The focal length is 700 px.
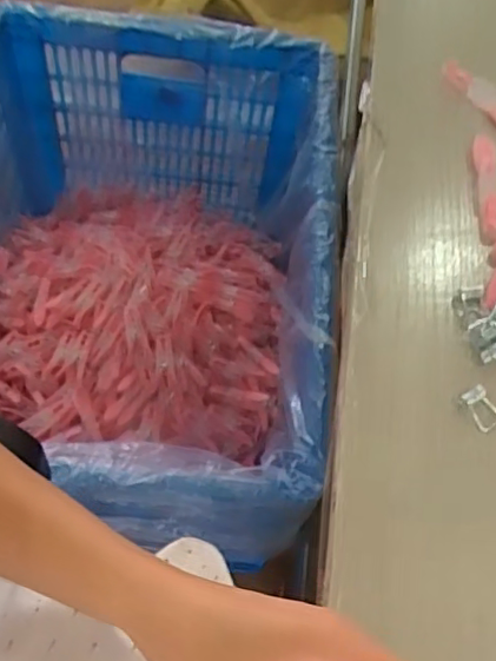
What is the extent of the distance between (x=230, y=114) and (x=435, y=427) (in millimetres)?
877

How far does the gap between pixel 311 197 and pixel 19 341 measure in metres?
0.42

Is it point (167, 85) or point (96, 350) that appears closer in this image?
point (96, 350)

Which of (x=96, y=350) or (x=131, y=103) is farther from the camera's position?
(x=131, y=103)

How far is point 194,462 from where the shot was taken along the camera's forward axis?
69.9 cm

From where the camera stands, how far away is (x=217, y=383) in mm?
921

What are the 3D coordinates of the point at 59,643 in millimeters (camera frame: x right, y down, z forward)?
(-102, 169, 351)

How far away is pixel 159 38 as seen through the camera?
1015 mm

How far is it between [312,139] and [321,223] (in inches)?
5.67

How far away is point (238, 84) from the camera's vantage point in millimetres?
1095

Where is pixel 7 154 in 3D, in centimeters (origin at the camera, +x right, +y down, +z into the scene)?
(-40.1, -28.6, 120.4)

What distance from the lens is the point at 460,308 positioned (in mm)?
409

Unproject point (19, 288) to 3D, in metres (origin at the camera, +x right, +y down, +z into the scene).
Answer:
(-0.313, -0.055, 0.960)

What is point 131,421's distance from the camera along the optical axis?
2.795 feet

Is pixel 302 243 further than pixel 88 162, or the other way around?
pixel 88 162

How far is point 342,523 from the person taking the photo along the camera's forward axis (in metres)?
0.35

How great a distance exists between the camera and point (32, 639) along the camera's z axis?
0.36 m

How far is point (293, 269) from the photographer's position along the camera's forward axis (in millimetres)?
916

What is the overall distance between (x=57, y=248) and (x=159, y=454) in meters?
0.48

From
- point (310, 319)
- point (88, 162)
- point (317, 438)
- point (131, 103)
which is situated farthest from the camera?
point (88, 162)

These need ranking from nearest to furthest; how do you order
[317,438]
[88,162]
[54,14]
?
[317,438] → [54,14] → [88,162]

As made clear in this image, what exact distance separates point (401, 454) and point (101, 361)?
59.2 cm

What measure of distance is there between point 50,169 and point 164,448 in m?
0.70
